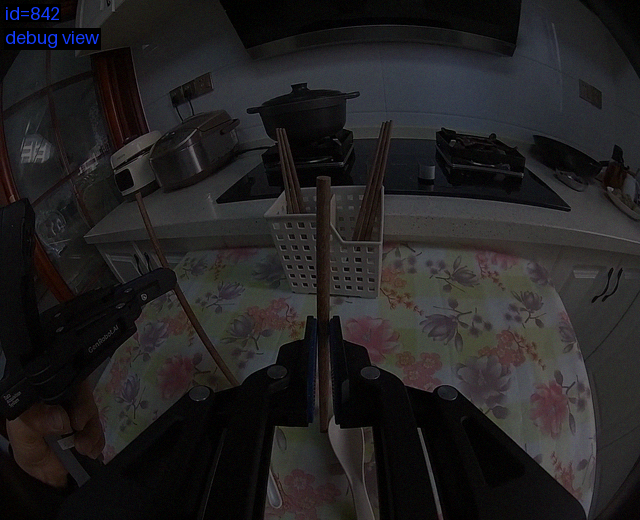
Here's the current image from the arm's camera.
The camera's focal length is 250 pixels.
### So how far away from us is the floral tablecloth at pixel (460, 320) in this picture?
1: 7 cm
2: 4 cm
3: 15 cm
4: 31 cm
4

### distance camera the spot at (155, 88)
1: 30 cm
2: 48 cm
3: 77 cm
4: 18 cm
3

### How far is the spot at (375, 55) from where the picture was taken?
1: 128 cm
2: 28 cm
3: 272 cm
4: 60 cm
4

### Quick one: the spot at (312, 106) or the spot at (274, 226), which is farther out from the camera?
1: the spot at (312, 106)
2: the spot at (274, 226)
1

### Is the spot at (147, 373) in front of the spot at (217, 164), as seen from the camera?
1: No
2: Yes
2

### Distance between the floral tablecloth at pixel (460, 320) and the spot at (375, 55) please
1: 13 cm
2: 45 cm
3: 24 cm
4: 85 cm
4

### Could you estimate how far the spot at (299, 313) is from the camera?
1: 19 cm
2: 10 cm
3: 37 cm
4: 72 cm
3

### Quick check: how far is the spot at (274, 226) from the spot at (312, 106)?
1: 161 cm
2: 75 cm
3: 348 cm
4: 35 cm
4

